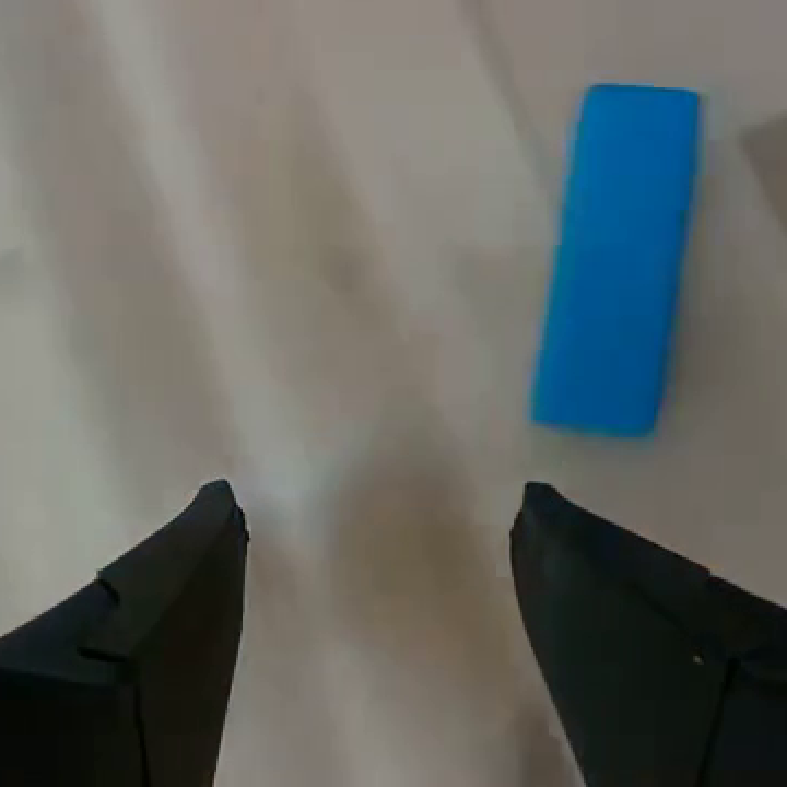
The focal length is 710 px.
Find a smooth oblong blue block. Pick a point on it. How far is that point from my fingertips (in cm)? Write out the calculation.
Where the fingertips would meet: pixel (376, 524), depth ~ 11.0 cm
Smooth oblong blue block: pixel (613, 302), depth ~ 15.1 cm
Forward = object depth - fingertip depth = 15.1 - 11.0 = 4.1 cm
Right of the fingertips ~ 5.5 cm
Down from the fingertips ~ -4.0 cm
Distance = sqrt(forward**2 + right**2 + down**2) = sqrt(4.1**2 + 5.5**2 + (-4.0)**2) = 7.9 cm
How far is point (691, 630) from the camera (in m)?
0.06
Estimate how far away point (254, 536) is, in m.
0.17
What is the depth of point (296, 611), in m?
0.17
